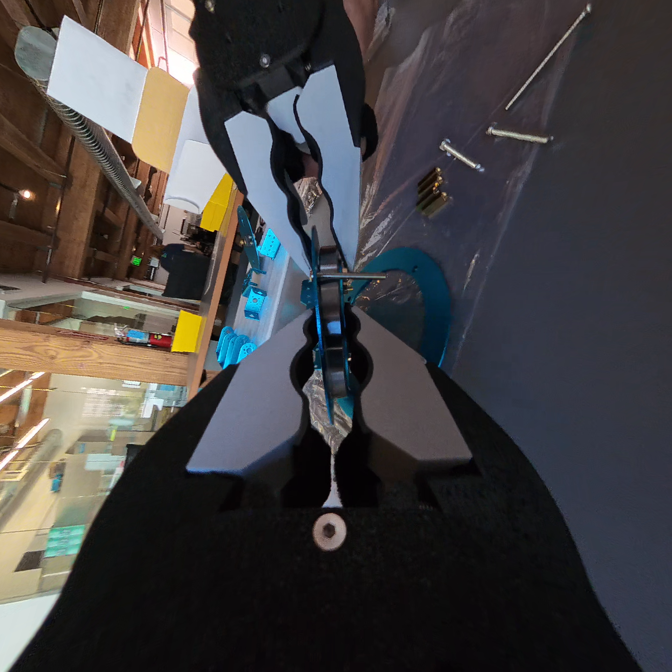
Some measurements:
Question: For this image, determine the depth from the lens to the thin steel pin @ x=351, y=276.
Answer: 12.8 cm.

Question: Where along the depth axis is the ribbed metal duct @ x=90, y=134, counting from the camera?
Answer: 413.4 cm.

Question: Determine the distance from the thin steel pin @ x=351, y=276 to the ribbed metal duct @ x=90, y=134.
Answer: 613.0 cm.

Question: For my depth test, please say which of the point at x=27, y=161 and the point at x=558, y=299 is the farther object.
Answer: The point at x=27, y=161.

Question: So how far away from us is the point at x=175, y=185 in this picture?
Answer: 63.1 cm.

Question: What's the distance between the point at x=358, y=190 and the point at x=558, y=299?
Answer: 10.7 cm.

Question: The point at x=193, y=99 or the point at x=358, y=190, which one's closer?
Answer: The point at x=358, y=190.

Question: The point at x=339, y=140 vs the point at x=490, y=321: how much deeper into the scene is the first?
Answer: 2.2 cm.

